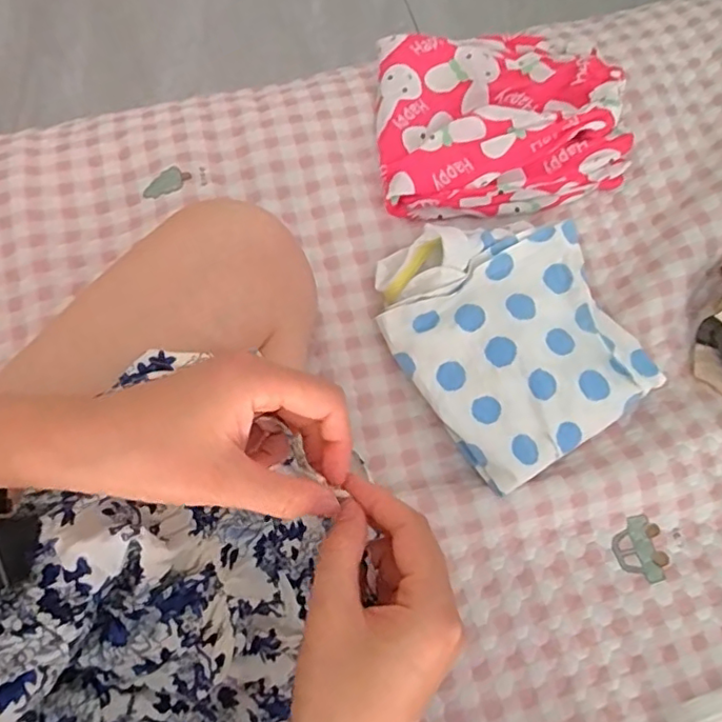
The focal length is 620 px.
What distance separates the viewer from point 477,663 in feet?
1.388

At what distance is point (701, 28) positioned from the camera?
1.975 ft

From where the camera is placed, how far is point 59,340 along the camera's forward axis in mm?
374

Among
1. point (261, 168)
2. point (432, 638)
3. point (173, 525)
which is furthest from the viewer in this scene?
point (261, 168)

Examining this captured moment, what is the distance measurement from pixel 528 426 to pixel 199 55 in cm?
105.2

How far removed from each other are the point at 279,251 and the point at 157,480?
20.0 centimetres

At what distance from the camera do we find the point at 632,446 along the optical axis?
46.2 cm

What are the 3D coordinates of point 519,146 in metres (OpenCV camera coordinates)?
(0.128, -0.174, 0.501)

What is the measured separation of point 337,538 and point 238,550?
0.109 m

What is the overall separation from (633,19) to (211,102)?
0.428 m

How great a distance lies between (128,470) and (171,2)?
124.9 cm

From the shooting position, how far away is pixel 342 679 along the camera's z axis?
24.6 cm

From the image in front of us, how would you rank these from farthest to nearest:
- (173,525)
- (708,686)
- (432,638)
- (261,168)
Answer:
1. (261,168)
2. (708,686)
3. (173,525)
4. (432,638)

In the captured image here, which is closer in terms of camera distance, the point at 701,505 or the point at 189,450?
the point at 189,450

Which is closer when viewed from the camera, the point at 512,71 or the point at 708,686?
the point at 708,686

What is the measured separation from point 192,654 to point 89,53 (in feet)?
3.810

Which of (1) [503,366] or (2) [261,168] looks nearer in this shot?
(1) [503,366]

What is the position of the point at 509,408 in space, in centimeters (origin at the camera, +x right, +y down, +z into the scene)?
(10.9, 3.5, 45.1)

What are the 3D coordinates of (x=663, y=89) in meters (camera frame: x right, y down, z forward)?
(0.277, -0.248, 0.566)

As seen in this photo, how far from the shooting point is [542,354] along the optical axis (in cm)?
45.9

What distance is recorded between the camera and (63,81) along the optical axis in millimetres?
1143

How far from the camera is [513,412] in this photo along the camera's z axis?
45.0 cm

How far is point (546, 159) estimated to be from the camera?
0.510m
